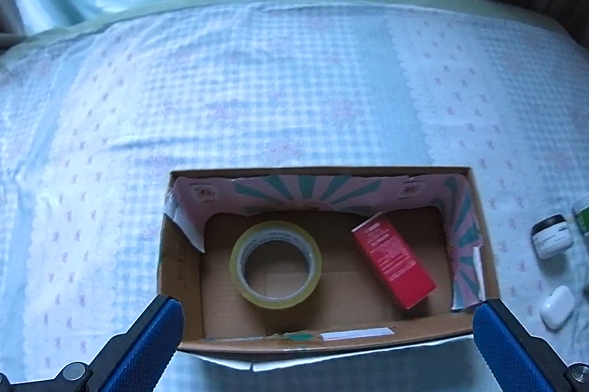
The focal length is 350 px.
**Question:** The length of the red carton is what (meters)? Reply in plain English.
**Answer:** My estimate is 0.108m.

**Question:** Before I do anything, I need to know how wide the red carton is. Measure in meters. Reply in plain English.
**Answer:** 0.048m wide.

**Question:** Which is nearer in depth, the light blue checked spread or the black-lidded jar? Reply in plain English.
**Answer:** That's the black-lidded jar.

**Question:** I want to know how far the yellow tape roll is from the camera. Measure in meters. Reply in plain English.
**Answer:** About 0.393m from the camera.

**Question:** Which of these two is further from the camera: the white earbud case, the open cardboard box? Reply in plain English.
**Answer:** I think the white earbud case.

